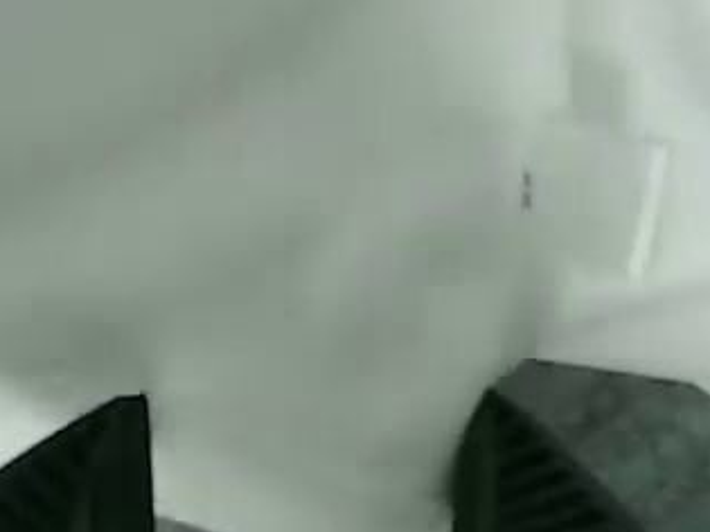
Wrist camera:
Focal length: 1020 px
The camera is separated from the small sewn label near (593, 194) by 5.7 in.
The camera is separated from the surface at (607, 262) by 5.8 in.
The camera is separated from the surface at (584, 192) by 5.7 in.
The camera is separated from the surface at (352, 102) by 5.6 in.
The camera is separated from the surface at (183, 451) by 6.0 in.
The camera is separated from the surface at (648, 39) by 5.6 in.
